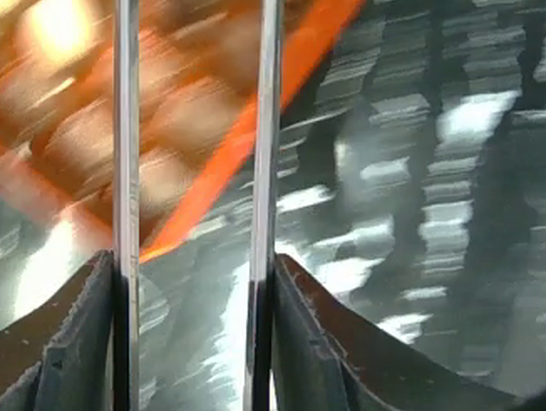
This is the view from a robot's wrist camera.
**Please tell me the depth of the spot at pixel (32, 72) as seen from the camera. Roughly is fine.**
35 cm.

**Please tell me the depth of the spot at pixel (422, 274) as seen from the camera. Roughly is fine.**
37 cm.

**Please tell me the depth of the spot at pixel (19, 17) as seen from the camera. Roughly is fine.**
34 cm.

